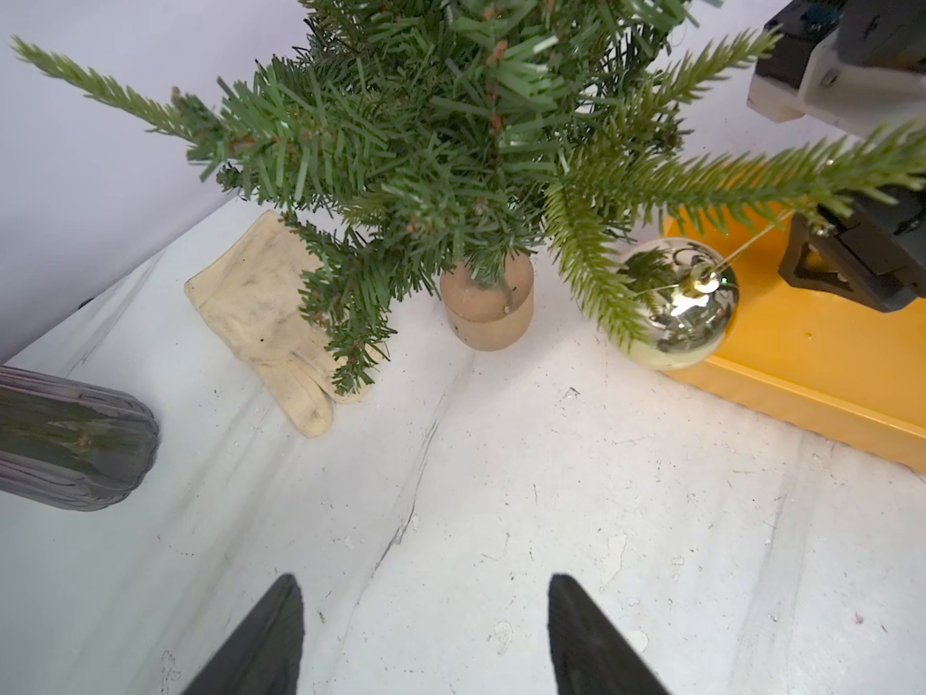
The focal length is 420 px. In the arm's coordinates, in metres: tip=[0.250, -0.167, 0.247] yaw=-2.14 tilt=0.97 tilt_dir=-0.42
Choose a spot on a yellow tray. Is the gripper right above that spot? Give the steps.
Yellow tray: at (913, 383)
Spot straight below the gripper: (504, 596)
Error right in the image ≈ 0.294 m
Error up in the image ≈ 0.120 m
Image right, in the arm's axes = (cos(yaw), sin(yaw)) = (cos(-2.14), sin(-2.14)) = (-0.539, -0.842)
Image up, in the arm's axes = (-sin(yaw), cos(yaw)) = (0.842, -0.539)
Move = error right · image right + error up · image up = 0.294 · (-0.539, -0.842) + 0.120 · (0.842, -0.539) = (-0.057, -0.312) m
Target = tip + move = (0.250, -0.167) + (-0.057, -0.312) = (0.193, -0.479) m
Length of the move = √((-0.057)² + (-0.312)²) = 0.317 m
Lined up (within 0.02 m)? 0.317 ≥ 0.02, so no
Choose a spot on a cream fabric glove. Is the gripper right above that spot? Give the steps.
Cream fabric glove: at (243, 292)
Spot straight below the gripper: (504, 596)
Error right in the image ≈ -0.253 m
Error up in the image ≈ 0.274 m
Image right, in the arm's axes = (cos(yaw), sin(yaw)) = (cos(-2.14), sin(-2.14)) = (-0.539, -0.842)
Image up, in the arm's axes = (-sin(yaw), cos(yaw)) = (0.842, -0.539)
Move = error right · image right + error up · image up = -0.253 · (-0.539, -0.842) + 0.274 · (0.842, -0.539) = (0.367, 0.065) m
Target = tip + move = (0.250, -0.167) + (0.367, 0.065) = (0.617, -0.102) m
Length of the move = √(0.367² + 0.065²) = 0.373 m
Lined up (within 0.02 m)? 0.373 ≥ 0.02, so no
